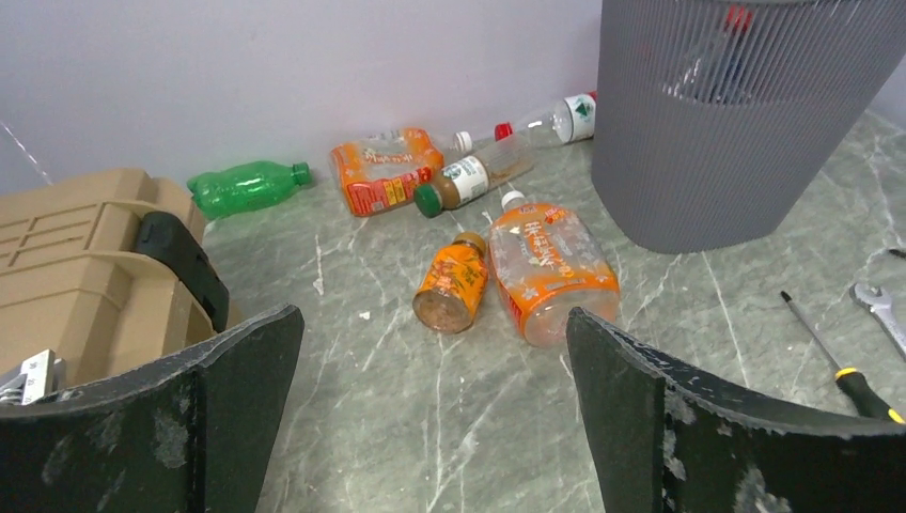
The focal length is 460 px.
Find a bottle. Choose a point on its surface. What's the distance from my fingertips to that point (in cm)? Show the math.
Where the fingertips would meet: pixel (432, 313), depth ≈ 14.9 cm
Bottle: pixel (548, 264), depth ≈ 45.2 cm
Forward = object depth - fingertip depth = 45.2 - 14.9 = 30.3 cm
Right of the fingertips ≈ 10.1 cm
Down from the fingertips ≈ -1.3 cm
Distance = √(forward² + right² + down²) = √(30.3² + 10.1² + (-1.3)²) = 32.0 cm
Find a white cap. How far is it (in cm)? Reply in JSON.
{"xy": [514, 195], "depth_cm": 56.1}
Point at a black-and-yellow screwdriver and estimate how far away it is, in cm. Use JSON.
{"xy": [873, 406], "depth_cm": 38.2}
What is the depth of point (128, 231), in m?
0.331
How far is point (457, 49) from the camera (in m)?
0.621
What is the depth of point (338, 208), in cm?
64.2
